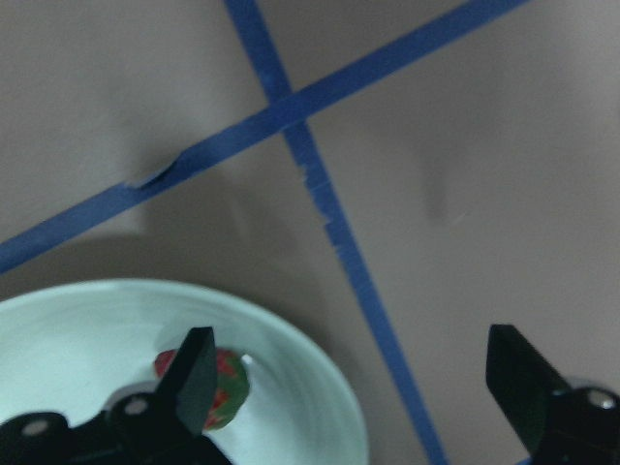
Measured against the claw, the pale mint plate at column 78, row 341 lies left.
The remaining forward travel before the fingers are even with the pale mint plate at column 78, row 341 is 0.6 centimetres.
